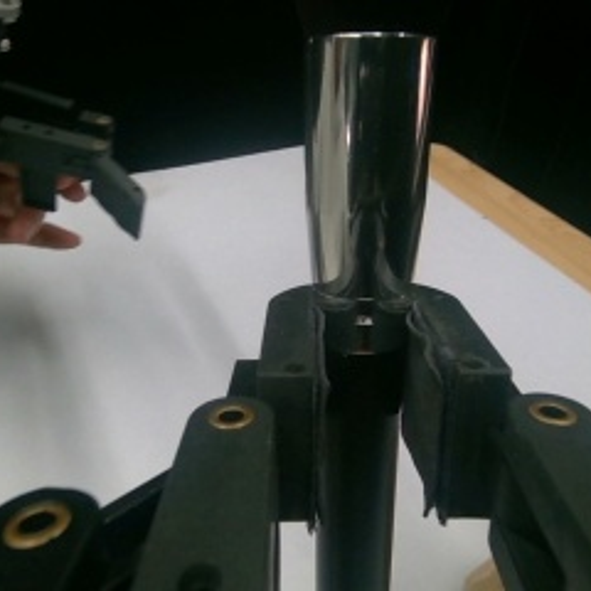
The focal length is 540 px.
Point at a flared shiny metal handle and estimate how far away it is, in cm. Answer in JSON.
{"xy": [368, 67], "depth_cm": 7.6}
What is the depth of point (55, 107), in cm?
26.8
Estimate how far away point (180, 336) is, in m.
0.357
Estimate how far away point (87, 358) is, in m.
0.337
